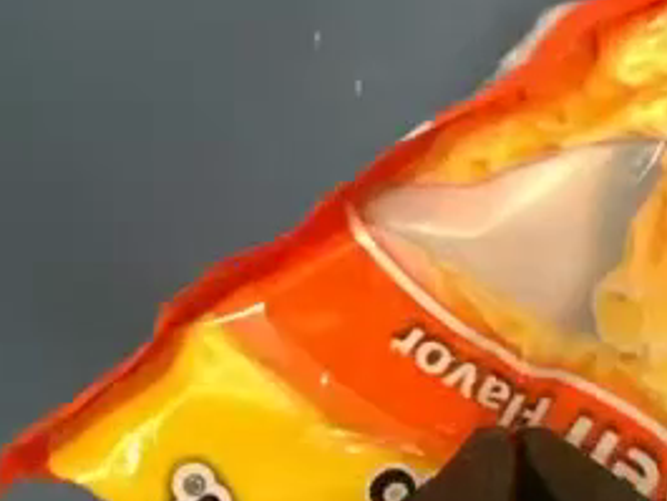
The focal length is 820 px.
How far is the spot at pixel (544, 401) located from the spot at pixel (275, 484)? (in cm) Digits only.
3.4

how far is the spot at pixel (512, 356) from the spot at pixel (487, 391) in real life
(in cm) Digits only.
0.5

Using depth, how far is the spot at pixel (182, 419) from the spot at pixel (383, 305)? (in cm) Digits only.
2.7

